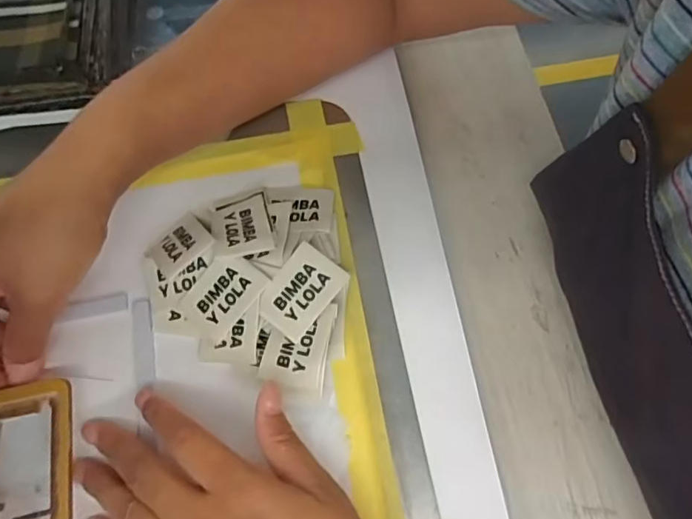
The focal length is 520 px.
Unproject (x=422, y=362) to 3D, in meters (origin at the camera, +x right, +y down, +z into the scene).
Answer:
(0.045, 0.061, 0.311)

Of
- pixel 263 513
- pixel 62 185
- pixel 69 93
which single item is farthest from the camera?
pixel 69 93

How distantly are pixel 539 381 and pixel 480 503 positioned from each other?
0.251ft

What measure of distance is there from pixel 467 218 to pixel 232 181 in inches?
6.19

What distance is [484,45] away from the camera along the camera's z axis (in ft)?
1.28

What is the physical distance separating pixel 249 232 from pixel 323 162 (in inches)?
2.82

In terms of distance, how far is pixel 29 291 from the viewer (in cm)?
25.5

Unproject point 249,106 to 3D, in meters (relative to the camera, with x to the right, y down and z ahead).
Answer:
(-0.059, -0.093, 0.316)

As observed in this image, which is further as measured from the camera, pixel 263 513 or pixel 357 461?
pixel 357 461

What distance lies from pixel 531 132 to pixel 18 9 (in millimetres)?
354

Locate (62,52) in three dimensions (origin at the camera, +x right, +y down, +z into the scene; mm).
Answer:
(-178, -131, 328)

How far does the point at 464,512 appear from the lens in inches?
11.00

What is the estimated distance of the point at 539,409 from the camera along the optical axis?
303mm

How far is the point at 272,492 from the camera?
0.788 feet

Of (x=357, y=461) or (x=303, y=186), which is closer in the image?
(x=357, y=461)

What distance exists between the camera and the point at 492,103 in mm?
371

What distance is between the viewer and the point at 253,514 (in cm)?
23.3

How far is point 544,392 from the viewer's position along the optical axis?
1.004 feet

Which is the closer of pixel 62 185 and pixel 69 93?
pixel 62 185

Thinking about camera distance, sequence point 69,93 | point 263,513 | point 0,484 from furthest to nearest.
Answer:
point 69,93 → point 0,484 → point 263,513

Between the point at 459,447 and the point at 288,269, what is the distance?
0.14 m

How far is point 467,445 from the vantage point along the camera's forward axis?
29.4 cm

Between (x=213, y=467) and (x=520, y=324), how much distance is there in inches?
7.61
